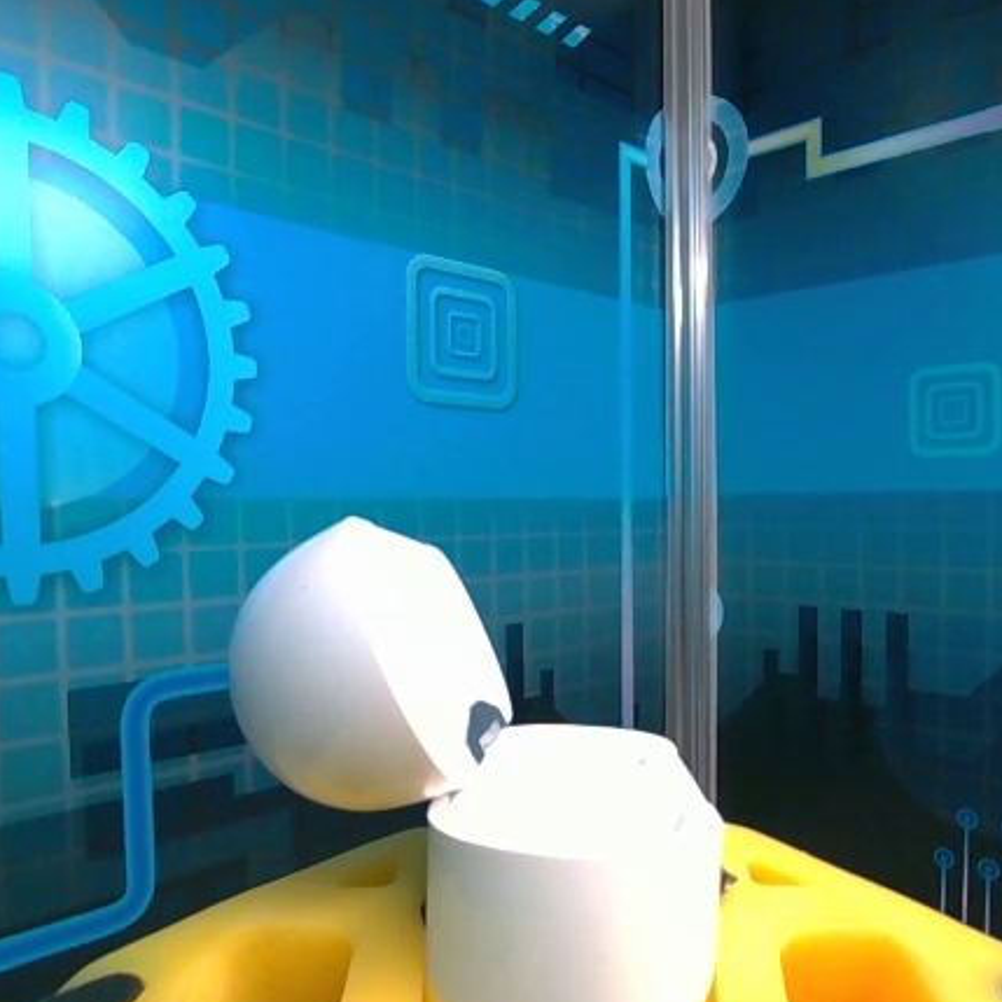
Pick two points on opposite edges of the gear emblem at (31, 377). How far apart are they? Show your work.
Actual size ≈ 27.6 cm
Endpoints: (31, 110), (31, 601)
Apparent size = 601 − 110 = 491 px
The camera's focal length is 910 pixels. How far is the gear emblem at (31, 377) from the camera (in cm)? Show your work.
Distance = focal length × actual size ÷ apparent size = 910 × 27.6 ÷ 491 = 51.2 cm
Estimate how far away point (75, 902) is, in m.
0.526
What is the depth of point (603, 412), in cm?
85.6
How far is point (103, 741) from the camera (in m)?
0.539
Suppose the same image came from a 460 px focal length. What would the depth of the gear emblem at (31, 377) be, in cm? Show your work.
Distance = focal length × actual size ÷ apparent size = 460 × 27.6 ÷ 491 = 25.9 cm
